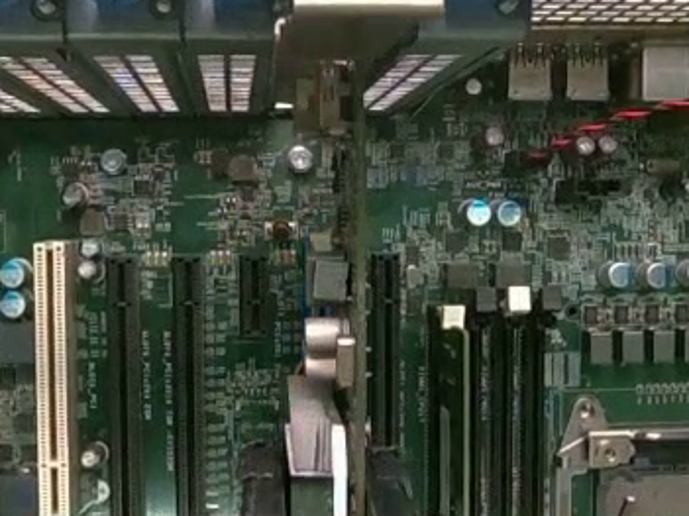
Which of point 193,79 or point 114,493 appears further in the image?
point 114,493

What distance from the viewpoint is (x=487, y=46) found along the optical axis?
14.6 cm

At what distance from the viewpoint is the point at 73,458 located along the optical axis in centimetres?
22.9

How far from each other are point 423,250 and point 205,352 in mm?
76

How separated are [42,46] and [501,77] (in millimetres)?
148

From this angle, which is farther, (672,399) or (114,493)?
(672,399)

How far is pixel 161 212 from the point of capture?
0.24m

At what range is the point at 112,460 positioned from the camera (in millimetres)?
236

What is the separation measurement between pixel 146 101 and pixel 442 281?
10.8 cm

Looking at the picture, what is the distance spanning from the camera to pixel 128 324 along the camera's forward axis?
235mm

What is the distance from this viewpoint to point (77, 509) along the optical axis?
23.2 centimetres

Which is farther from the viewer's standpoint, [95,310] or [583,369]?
[583,369]

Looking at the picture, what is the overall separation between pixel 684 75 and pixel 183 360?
17.0 centimetres

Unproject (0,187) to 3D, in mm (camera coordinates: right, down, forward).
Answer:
(-106, -22, 229)

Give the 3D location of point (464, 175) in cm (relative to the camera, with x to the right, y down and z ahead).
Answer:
(3.8, -2.6, 25.0)

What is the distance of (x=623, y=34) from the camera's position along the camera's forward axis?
22.1cm

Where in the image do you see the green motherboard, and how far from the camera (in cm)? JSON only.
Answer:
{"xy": [236, 228], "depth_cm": 24.0}

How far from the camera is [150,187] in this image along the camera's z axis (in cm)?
23.6
